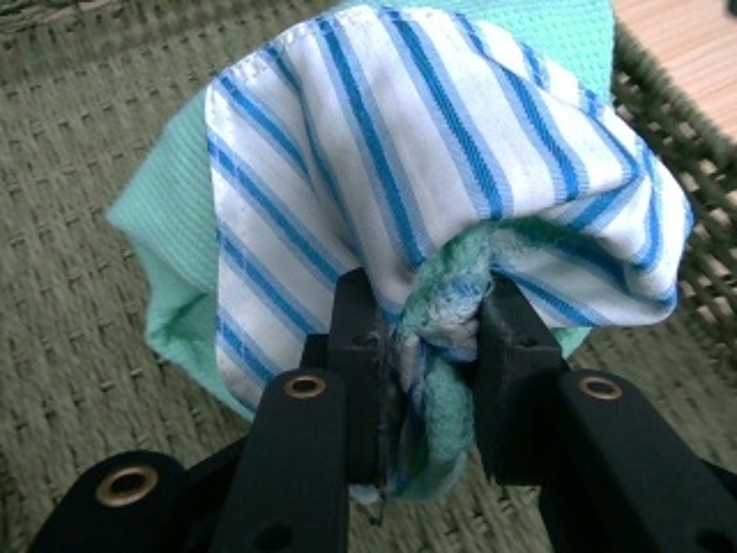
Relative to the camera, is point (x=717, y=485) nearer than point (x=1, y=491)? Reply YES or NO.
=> YES
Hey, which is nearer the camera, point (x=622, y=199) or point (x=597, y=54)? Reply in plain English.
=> The nearer to the camera, of point (x=622, y=199) and point (x=597, y=54), is point (x=622, y=199).
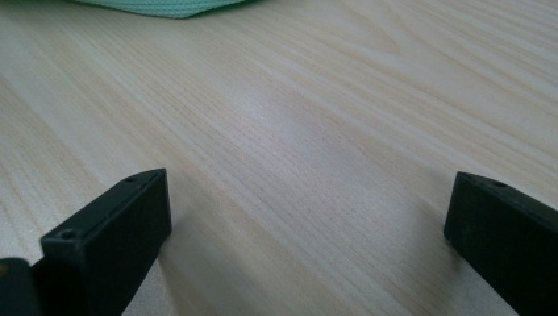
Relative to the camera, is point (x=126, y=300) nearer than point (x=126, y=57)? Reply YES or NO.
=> YES
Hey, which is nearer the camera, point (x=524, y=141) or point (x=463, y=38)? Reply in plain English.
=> The nearer to the camera, of point (x=524, y=141) and point (x=463, y=38), is point (x=524, y=141).
